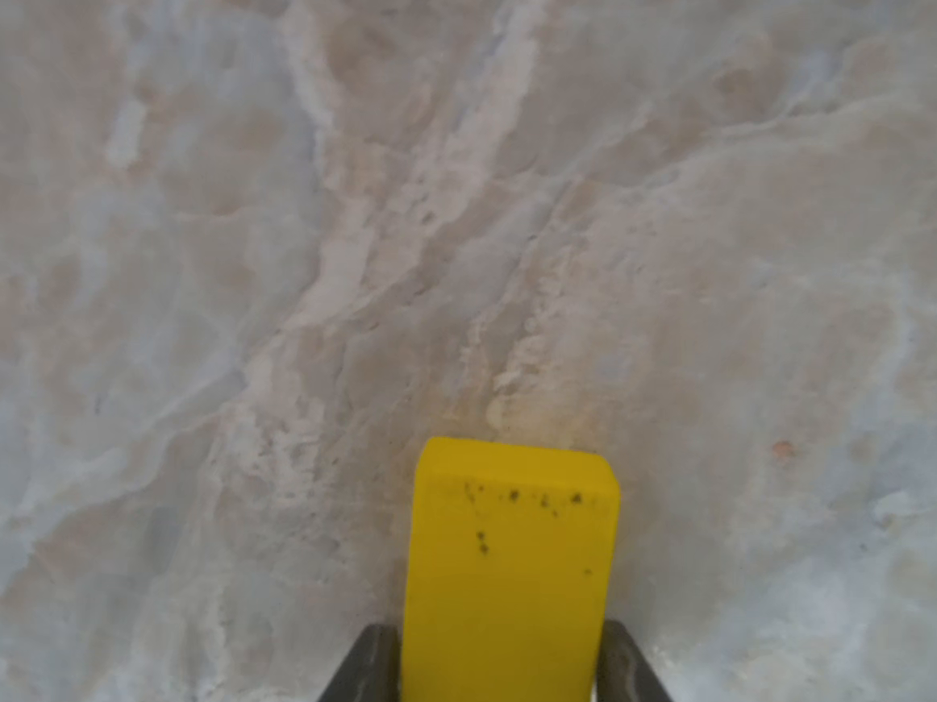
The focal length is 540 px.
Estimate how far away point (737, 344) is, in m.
0.09
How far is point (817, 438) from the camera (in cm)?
9.1
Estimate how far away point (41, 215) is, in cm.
9.1
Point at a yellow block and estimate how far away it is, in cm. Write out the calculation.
Location: (511, 507)
Edges: (405, 613), (601, 629)
Size in the image = sqrt((601 - 405)**2 + (629 - 613)**2) = 197 px
True size ~ 3.0 cm
Distance from the camera = focal length * true size / size in the image = 540 * 3.0 / 197 = 8.2 cm
